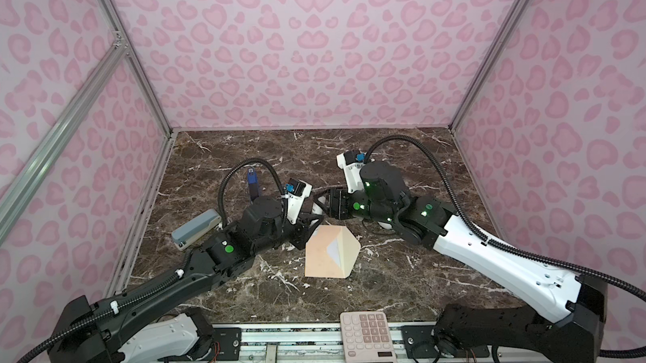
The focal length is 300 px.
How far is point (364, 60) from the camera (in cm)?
104.1
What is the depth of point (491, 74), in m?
1.04
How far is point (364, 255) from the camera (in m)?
0.89
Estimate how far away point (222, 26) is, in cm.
94.7
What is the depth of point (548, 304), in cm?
41.0
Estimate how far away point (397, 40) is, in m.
0.99
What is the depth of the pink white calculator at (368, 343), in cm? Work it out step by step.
Edge pixels: (344, 346), (391, 340)
Actual span ≈ 11.8 cm
Span in the image = √((391 − 344)² + (346 − 340)²) = 47 px
Depth = focal length × actual span / span in the image = 300 × 11.8 / 47 = 75.3 cm
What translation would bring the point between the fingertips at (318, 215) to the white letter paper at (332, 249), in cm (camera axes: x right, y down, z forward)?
5.4, 13.9, 17.8
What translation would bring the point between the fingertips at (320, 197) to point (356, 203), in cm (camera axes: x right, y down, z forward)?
6.5, -0.2, -10.7
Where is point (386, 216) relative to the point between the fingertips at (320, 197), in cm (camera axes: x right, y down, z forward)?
11.2, 1.3, -15.7
